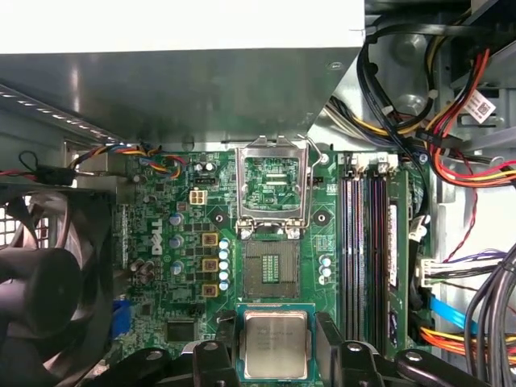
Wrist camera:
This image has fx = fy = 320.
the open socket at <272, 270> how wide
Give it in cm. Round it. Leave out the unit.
4
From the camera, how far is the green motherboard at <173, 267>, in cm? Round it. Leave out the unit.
23
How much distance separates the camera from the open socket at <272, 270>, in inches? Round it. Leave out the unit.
9
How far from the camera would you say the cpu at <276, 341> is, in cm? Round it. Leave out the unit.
15
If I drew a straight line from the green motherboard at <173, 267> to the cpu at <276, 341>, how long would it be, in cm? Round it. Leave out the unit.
11
